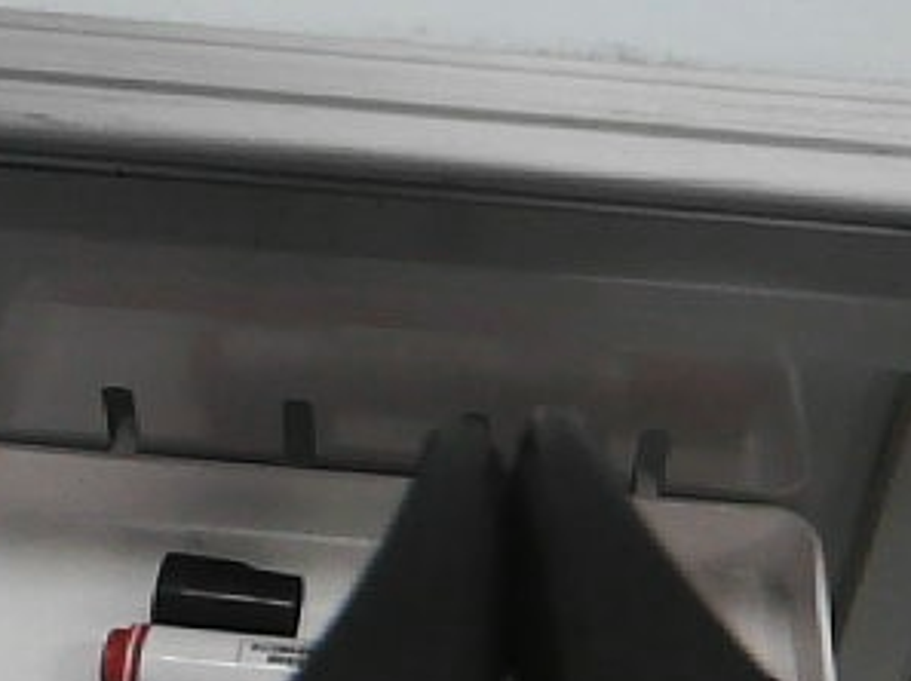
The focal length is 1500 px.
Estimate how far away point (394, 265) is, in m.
0.284
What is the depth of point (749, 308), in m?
0.288
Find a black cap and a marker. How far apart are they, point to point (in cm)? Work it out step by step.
Black cap: at (203, 590), depth ≈ 33.5 cm
Marker: at (148, 657), depth ≈ 32.2 cm
Gap across the image ≈ 1.4 cm
Depth gap = 33.5 − 32.2 = 1.3 cm
Straight-line distance = √(gap across the image² + depth gap²) = √(1.4² + 1.3²) = 1.9 cm
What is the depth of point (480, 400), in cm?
33.1
